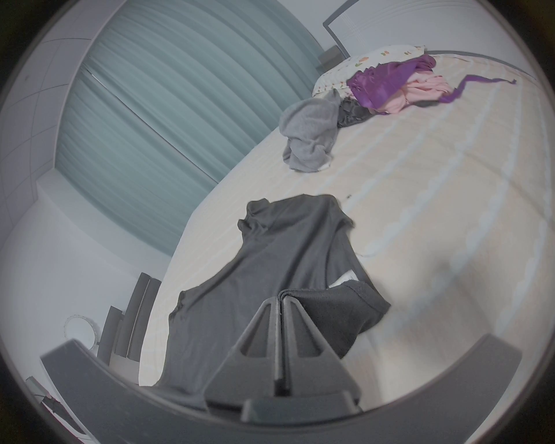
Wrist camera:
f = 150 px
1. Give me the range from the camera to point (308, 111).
32.0 centimeters
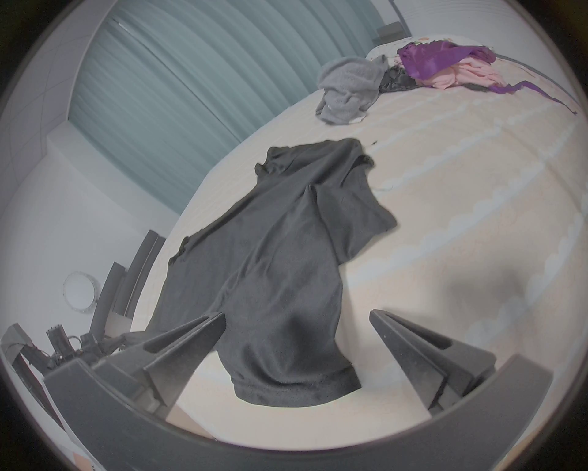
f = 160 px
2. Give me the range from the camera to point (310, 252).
15.4 centimeters
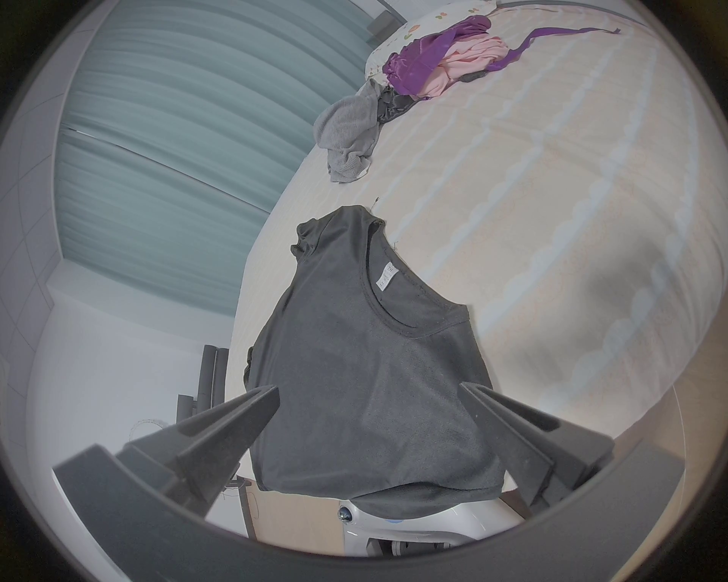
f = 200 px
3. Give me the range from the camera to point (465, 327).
14.4 centimeters
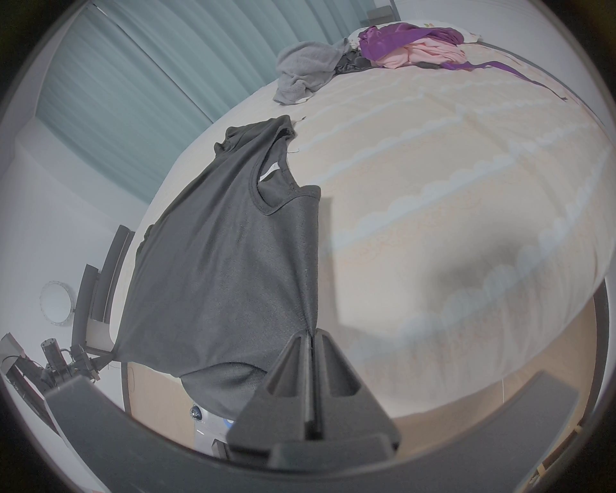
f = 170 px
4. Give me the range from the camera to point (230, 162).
26.0 centimeters
